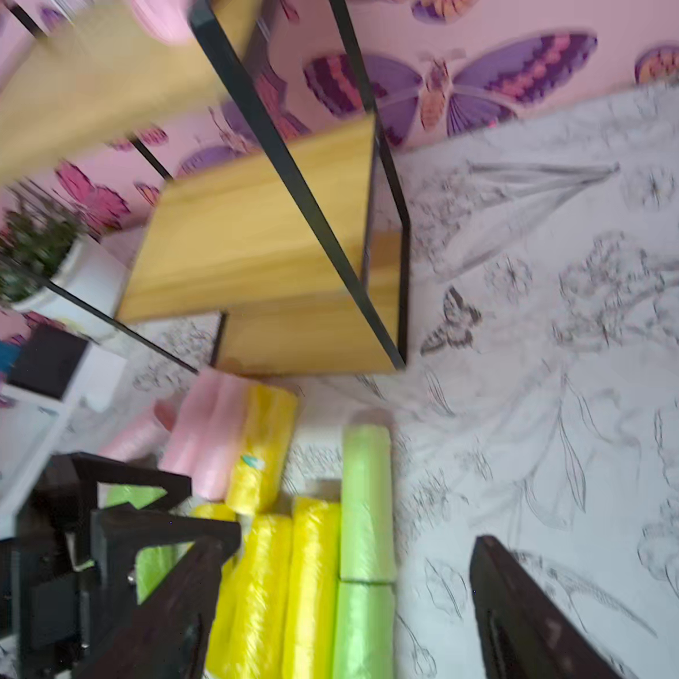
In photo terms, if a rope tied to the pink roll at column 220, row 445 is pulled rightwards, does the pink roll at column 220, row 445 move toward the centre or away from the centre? toward the centre
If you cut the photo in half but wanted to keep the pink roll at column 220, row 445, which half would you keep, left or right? left
